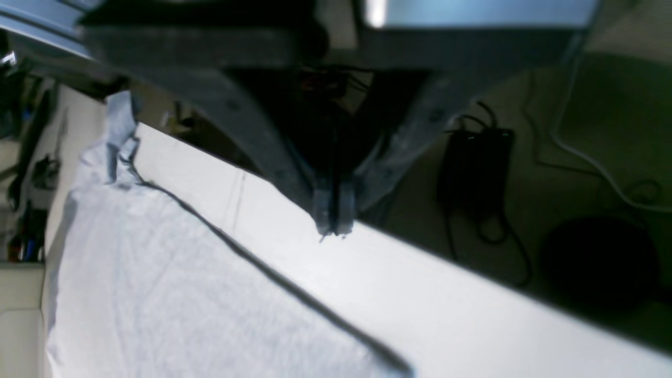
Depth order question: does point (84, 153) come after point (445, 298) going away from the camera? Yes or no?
yes

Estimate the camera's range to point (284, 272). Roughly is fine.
20 cm

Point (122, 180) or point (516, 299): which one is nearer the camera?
point (516, 299)

